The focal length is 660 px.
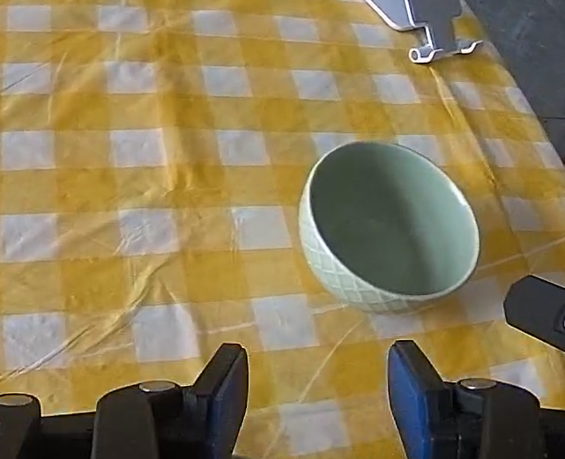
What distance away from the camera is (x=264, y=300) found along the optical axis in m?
0.346

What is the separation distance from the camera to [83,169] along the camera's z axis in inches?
13.96

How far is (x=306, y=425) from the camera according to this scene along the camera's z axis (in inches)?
12.38

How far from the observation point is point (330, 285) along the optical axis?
0.326m

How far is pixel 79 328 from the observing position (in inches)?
12.06

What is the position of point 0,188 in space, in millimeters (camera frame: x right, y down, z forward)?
(-153, -21, 332)

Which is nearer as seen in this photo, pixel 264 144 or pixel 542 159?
pixel 264 144

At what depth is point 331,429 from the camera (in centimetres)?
31.7

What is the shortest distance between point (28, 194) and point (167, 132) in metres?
0.093

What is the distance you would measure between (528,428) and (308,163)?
0.328 m

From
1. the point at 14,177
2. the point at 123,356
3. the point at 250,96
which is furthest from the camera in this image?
the point at 250,96

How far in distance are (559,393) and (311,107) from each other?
244mm

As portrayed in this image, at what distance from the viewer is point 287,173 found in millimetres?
397

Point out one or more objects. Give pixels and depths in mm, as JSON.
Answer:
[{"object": "pale green bowl", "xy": [390, 231], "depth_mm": 378}]

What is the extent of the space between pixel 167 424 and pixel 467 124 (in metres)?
0.415

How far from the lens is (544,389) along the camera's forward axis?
0.362 metres

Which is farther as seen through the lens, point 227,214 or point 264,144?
point 264,144

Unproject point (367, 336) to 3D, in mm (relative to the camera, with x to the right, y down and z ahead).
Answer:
(46, 58, 353)
